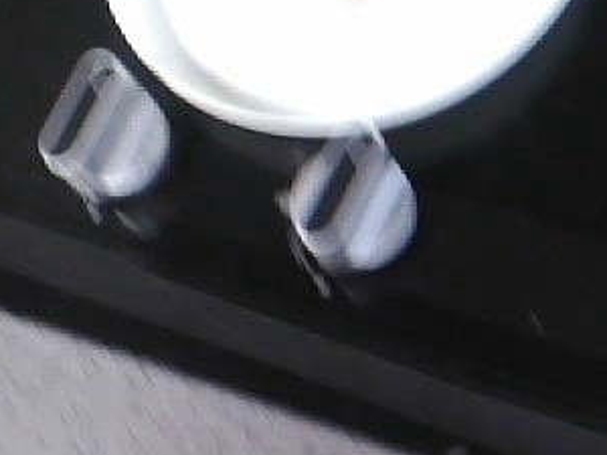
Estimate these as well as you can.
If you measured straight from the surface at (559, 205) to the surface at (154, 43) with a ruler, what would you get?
159 mm
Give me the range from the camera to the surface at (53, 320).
373 mm
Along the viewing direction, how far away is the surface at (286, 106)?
361 mm
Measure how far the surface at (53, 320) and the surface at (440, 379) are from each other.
146 mm
